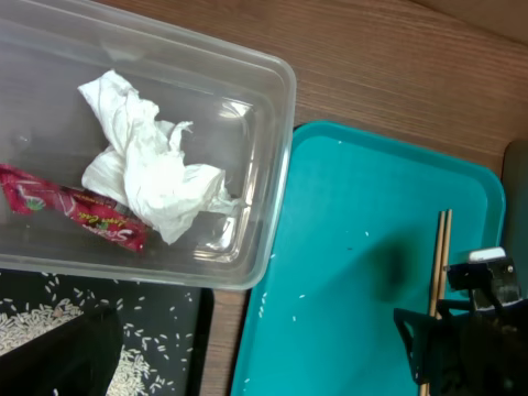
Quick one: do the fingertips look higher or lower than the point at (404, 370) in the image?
The fingertips are higher in the image.
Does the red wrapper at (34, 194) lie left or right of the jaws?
Going by the photo, left.
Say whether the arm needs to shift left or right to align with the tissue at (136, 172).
The tissue at (136, 172)? left.
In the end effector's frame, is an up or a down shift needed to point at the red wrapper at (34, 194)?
Move down.
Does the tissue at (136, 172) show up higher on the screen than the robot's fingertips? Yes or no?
Yes.
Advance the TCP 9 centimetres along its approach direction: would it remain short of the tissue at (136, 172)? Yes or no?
Yes.
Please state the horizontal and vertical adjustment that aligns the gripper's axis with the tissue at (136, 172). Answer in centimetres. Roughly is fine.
Shift 13 centimetres left and 4 centimetres down.
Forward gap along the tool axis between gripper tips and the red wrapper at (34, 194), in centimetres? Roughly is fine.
Still 20 centimetres.
